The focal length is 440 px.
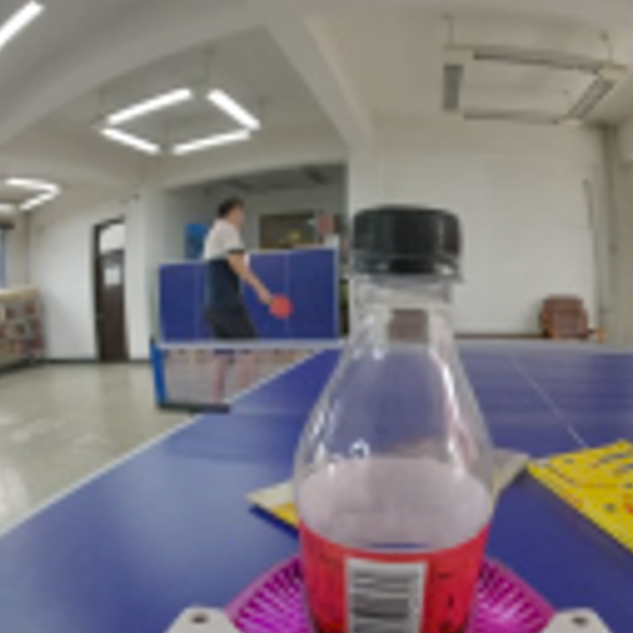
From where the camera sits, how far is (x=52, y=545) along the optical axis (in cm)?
38.2

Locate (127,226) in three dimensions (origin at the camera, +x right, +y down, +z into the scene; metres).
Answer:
(-3.529, -1.739, 7.405)

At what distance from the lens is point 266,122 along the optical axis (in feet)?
20.207

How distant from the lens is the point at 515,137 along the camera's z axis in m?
5.550

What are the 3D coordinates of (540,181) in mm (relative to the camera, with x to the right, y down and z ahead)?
(3116, -2071, 5509)

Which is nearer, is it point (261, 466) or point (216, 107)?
point (261, 466)

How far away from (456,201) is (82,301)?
7.315 metres

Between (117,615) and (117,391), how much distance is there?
5670 mm

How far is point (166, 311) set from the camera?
703.9 centimetres

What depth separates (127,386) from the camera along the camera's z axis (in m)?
5.610

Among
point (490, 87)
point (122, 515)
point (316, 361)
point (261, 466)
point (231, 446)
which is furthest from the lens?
point (490, 87)

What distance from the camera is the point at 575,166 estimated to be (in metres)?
5.349

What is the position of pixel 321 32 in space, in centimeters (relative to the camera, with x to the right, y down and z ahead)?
(-7.5, -240.2, 307.1)

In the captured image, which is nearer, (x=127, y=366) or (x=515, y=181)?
(x=515, y=181)

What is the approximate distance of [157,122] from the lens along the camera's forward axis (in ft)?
18.499

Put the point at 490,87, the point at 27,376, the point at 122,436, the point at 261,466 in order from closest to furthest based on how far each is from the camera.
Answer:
the point at 261,466, the point at 122,436, the point at 490,87, the point at 27,376

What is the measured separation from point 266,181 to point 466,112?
182.70 inches

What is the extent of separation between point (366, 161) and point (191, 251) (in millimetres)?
4194

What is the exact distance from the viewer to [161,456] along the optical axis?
690mm

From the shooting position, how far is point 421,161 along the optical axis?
5.944 metres

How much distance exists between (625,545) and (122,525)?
22.16 inches

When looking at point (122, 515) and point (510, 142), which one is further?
point (510, 142)

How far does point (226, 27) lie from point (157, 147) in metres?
3.419
